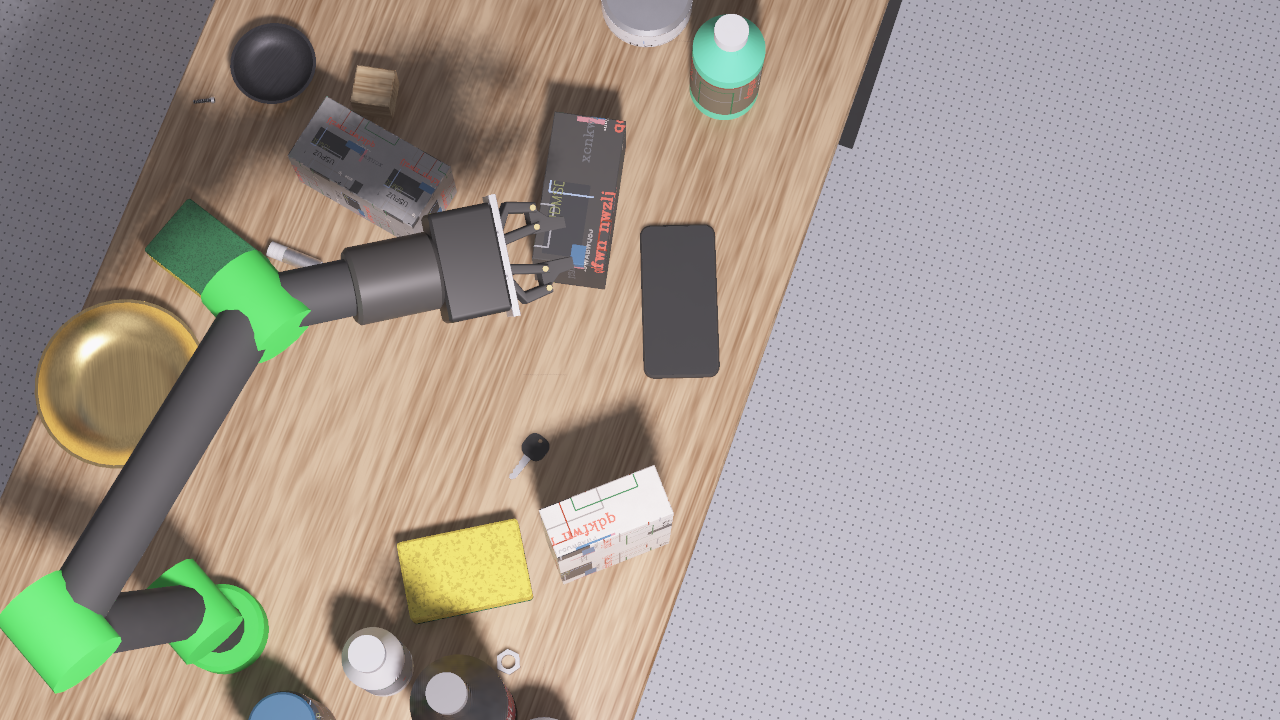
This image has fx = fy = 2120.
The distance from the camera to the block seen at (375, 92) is 1.93 m.
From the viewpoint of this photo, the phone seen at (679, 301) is 1.92 m away.
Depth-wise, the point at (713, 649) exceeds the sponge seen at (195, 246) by 0.67 m.
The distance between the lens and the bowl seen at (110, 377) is 1.90 m.
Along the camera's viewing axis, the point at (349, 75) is 1.97 m out.
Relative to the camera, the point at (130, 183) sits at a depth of 2.69 m.
